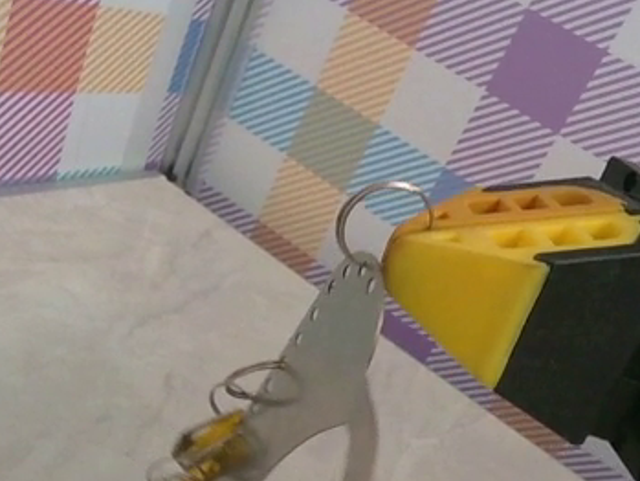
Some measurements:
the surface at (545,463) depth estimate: 645 mm
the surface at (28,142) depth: 728 mm
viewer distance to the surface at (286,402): 199 mm
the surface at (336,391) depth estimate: 189 mm
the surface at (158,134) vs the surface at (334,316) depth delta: 691 mm
